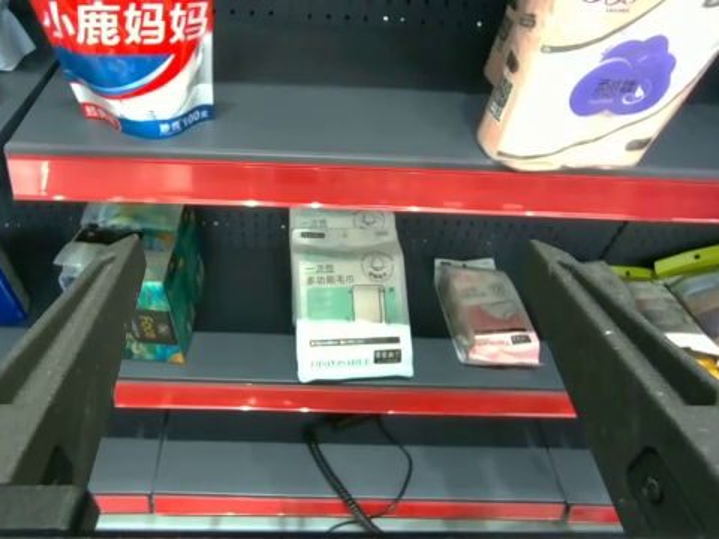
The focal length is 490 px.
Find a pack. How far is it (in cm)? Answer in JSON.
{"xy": [131, 44], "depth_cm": 39.0}
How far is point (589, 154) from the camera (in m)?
0.428
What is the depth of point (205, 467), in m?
0.957
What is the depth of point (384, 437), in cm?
102.5
